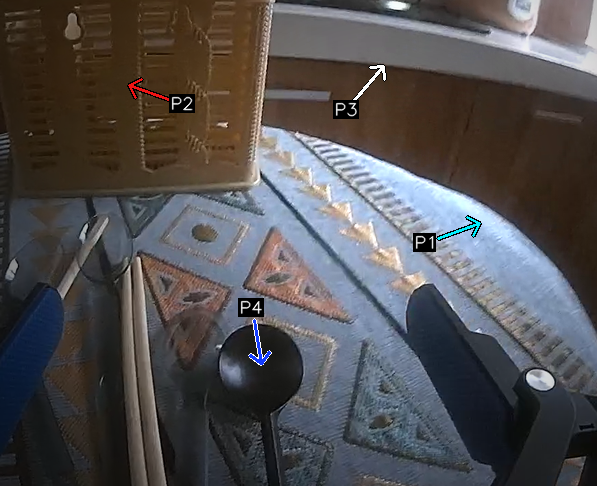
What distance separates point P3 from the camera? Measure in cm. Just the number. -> 46.7
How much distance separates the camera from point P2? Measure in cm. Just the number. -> 22.9
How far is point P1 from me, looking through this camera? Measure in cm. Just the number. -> 31.2
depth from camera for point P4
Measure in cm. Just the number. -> 18.0
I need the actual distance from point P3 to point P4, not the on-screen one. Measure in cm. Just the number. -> 40.5
